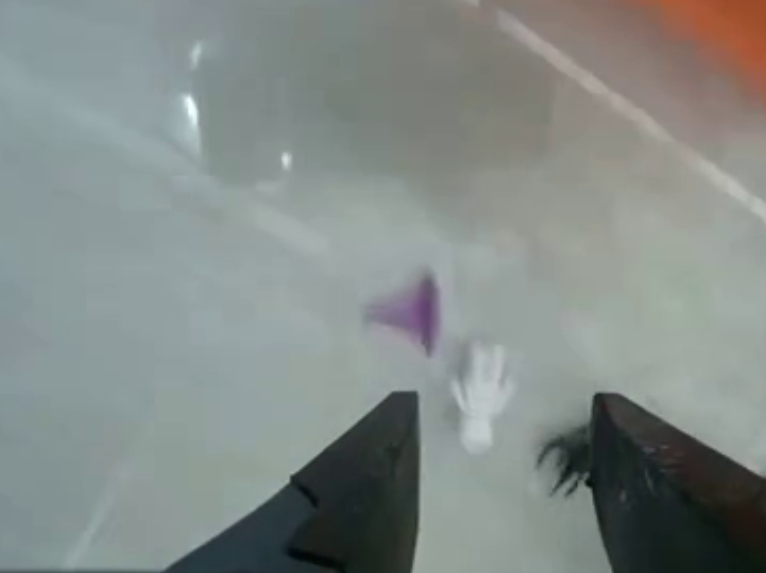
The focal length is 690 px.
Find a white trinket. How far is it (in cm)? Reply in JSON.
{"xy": [481, 396], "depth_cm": 23.1}
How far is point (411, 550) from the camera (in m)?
0.095
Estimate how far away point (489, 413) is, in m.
0.234
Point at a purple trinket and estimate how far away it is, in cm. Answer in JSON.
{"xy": [407, 309], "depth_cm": 21.4}
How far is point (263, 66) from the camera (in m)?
0.181
